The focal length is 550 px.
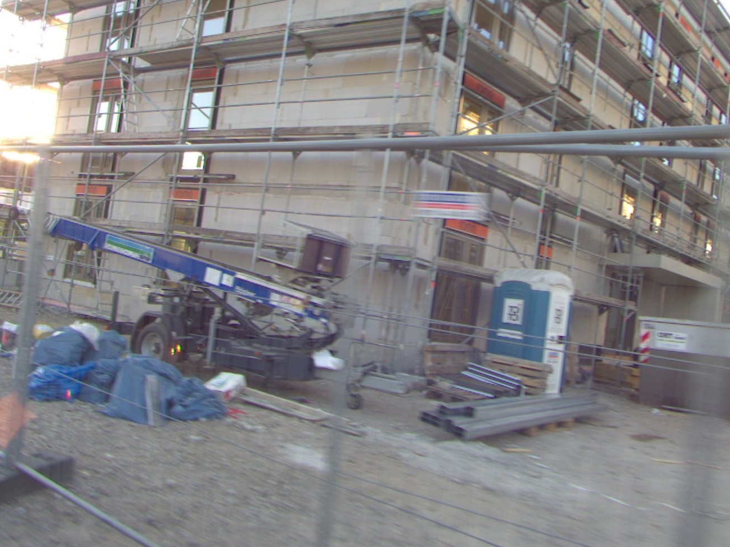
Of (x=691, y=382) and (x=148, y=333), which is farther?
(x=691, y=382)

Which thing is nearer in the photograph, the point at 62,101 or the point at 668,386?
the point at 668,386

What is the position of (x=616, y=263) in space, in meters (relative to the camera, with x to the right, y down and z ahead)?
(6.44, -0.24, 14.08)

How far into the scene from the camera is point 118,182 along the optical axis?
14.7m

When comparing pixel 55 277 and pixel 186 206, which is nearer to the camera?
pixel 55 277

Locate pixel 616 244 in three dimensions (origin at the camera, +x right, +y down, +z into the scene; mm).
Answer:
(7425, -836, 16275)

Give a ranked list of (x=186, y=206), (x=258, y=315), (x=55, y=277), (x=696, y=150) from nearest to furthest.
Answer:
(x=696, y=150)
(x=55, y=277)
(x=258, y=315)
(x=186, y=206)

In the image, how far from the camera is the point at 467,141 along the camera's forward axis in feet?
5.91

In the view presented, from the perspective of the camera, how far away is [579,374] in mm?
14925

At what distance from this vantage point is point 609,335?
19365 mm

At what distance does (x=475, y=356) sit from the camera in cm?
1027

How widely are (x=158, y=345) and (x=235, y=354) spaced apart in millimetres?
1312

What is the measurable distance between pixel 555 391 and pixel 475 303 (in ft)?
8.98

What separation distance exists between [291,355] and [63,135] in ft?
42.8

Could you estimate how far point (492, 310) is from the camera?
41.5ft

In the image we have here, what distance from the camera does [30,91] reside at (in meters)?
16.5

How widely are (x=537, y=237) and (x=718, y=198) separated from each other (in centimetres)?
1534

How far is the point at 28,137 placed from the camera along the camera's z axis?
49.6ft

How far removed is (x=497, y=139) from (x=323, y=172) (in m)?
9.98

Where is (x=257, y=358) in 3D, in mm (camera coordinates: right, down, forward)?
(-1445, 1086, 7436)

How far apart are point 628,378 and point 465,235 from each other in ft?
20.9

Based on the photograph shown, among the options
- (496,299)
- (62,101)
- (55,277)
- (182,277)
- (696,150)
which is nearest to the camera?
(696,150)

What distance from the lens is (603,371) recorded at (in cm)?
1490
